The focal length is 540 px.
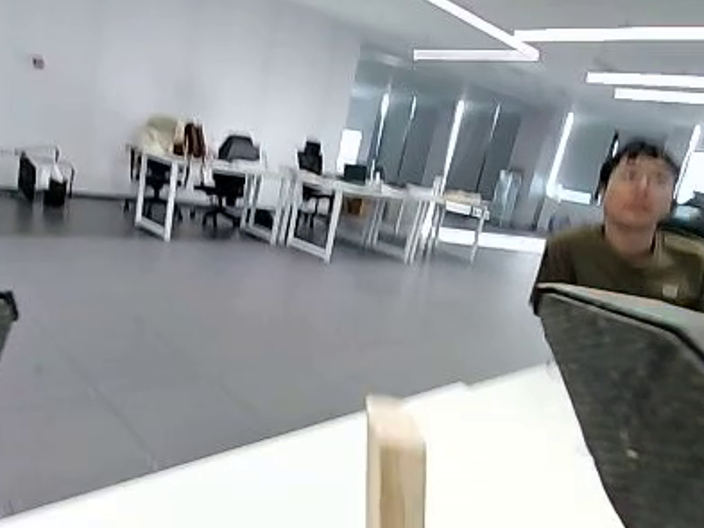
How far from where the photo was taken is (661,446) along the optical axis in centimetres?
7.6

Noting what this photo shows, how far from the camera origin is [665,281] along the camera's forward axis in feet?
4.094

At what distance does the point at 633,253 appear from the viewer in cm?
125.0

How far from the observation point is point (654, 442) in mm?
77

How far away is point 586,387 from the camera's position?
0.092 meters

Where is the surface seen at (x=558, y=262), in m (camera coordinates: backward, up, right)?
(-1.322, 0.002, 0.484)

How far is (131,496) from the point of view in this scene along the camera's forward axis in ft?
1.569

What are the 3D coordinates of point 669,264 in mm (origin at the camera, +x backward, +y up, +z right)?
(-1255, -3, 696)

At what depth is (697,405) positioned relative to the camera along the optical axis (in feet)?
0.234

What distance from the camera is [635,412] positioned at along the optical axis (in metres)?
0.081

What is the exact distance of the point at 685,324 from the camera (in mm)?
77

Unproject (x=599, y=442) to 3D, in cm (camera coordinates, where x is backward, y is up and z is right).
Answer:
(-8.9, -2.9, 4.0)
